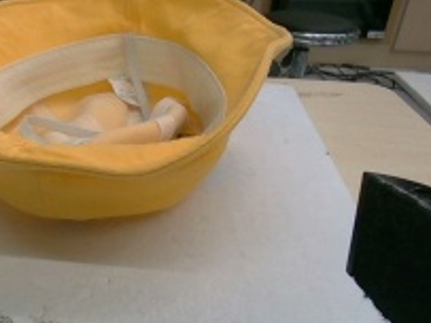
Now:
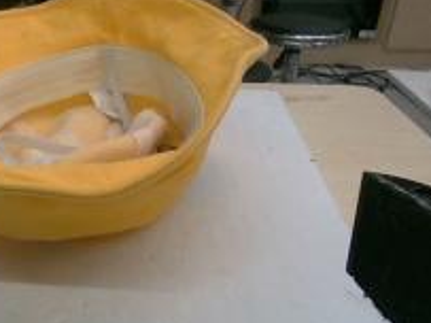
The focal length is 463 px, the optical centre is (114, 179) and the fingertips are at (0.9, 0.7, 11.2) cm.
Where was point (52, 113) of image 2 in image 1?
[71, 99]
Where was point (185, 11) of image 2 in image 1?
[208, 2]
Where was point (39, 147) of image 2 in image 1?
[62, 130]
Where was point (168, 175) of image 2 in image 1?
[196, 158]
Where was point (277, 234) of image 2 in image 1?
[294, 222]
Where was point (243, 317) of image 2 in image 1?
[262, 298]
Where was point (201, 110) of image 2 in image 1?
[223, 100]
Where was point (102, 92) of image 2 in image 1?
[122, 80]
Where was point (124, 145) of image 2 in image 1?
[148, 130]
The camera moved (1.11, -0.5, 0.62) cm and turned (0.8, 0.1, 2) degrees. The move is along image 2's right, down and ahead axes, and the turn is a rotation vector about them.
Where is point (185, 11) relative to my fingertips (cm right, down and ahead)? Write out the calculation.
In image 1: (208, 2)
Lens distortion: small
Corrected for the turn = (208, 2) rotated by (-0.8, -0.1, -2) degrees = (201, 6)
Parallax in x = 201 - 185 = 16 px
Pixels from centre = 201 - 114 = 87 px
Depth = (focal length * move right - pixels from centre * move ahead) / parallax = (463 * 1.11 - 87 * 0.62) / 16 = (513.93 - 53.94) / 16 = 459.99 / 16 = 28.7 cm
Right of the camera = (x - centre x) * depth / focal length = (185 - 114) * 28.7 / 463 = 4.4 cm
Down from the camera = (y - centre y) * depth / focal length = (11 - 179) * 28.7 / 463 = -10.4 cm
Offset = (right, down, depth) - fingertips = (4.4, -10.4, 28.7) - (0.9, 0.7, 11.2) = (3.5, -11.1, 17.5) cm
Would closing now pinch that exact spot? no
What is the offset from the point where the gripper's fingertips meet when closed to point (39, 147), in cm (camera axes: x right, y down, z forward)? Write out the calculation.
In image 1: (62, 130)
Lens distortion: small
Corrected for the turn = (62, 130) rotated by (-0.8, -0.1, -2) degrees = (60, 138)
Parallax in x = 60 - 39 = 21 px
Pixels from centre = 60 - 114 = -54 px
Depth = (focal length * move right - pixels from centre * move ahead) / parallax = (463 * 1.11 - (-54) * 0.62) / 21 = (513.93 - (-33.48)) / 21 = 547.41 / 21 = 26.1 cm
Right of the camera = (x - centre x) * depth / focal length = (39 - 114) * 26.1 / 463 = -4.2 cm
Down from the camera = (y - centre y) * depth / focal length = (147 - 179) * 26.1 / 463 = -1.8 cm
Offset = (right, down, depth) - fingertips = (-4.2, -1.8, 26.1) - (0.9, 0.7, 11.2) = (-5.1, -2.5, 14.9) cm
Would closing now pinch that exact spot? no
